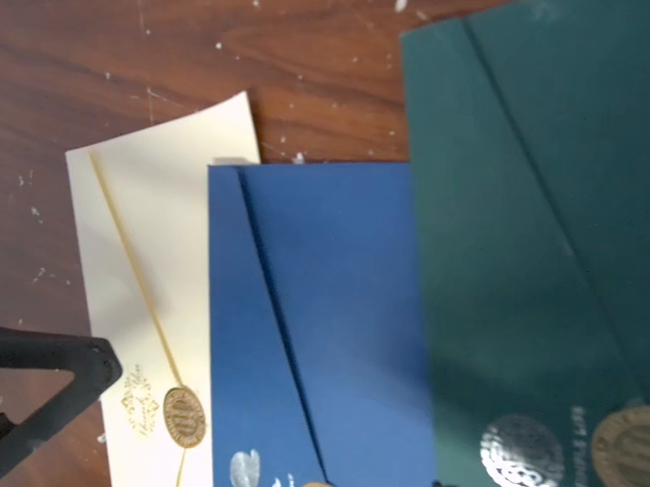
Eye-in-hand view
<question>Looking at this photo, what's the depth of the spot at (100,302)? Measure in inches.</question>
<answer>8.4 inches</answer>
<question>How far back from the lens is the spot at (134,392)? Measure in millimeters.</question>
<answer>200 millimeters</answer>
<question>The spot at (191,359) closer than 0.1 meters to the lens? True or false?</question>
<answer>false</answer>
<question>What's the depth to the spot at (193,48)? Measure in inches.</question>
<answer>7.2 inches</answer>
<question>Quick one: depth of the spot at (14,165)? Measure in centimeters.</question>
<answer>25.6 centimeters</answer>
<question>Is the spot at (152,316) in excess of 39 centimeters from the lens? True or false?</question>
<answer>false</answer>
